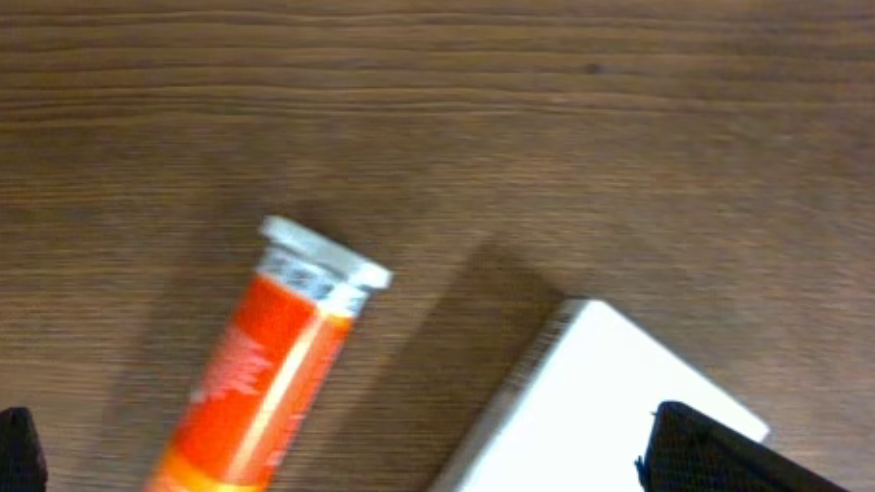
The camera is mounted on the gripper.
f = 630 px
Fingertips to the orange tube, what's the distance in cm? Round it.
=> Estimated at 6 centimeters.
